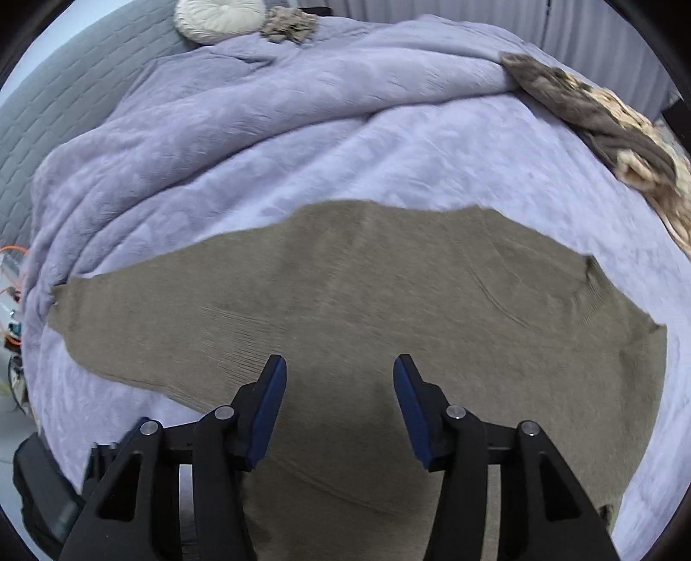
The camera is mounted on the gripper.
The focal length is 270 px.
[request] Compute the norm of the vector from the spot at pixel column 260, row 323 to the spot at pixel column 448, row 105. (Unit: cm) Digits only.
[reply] 39
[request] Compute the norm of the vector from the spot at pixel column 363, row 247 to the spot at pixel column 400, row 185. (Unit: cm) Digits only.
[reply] 8
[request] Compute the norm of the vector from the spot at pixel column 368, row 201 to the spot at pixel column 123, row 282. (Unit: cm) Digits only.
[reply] 27
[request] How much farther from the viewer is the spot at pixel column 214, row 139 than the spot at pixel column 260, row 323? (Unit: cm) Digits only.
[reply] 6
